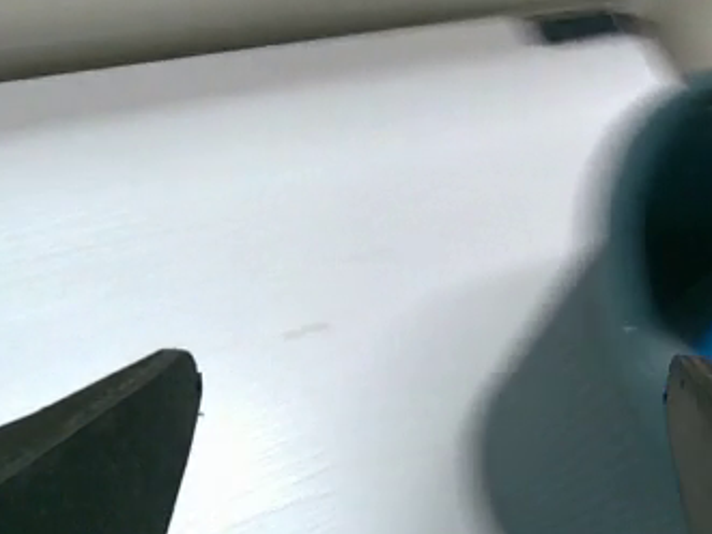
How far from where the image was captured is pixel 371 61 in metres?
0.646

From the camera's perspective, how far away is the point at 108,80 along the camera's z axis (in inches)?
22.92

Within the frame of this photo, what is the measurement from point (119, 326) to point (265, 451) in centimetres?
11.1

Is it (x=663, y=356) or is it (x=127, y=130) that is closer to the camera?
(x=663, y=356)

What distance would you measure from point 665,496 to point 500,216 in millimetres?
315

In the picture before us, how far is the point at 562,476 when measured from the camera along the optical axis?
15.25 inches

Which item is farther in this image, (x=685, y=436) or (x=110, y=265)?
(x=110, y=265)

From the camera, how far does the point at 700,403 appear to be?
12.4 cm

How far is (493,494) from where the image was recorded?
1.591ft

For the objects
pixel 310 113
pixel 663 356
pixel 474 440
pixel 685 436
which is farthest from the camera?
pixel 310 113

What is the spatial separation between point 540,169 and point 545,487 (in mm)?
292

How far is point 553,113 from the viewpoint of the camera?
66.5cm

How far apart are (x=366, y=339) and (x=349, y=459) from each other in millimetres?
78

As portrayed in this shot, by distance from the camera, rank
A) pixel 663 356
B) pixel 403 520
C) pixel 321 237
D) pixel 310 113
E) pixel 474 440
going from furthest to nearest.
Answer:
pixel 310 113 → pixel 321 237 → pixel 474 440 → pixel 403 520 → pixel 663 356

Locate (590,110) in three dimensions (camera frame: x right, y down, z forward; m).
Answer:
(0.192, -0.128, 0.676)

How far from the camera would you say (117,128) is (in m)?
0.566

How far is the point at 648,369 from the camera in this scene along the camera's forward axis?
0.284 metres

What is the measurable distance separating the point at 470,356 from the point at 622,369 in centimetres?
25.0

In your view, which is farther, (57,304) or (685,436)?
(57,304)

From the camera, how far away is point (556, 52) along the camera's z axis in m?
0.699

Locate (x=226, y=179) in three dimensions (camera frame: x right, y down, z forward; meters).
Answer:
(-0.082, -0.057, 0.567)

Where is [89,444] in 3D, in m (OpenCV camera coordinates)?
(-0.034, 0.023, 0.114)

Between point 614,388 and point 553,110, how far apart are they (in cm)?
39.8
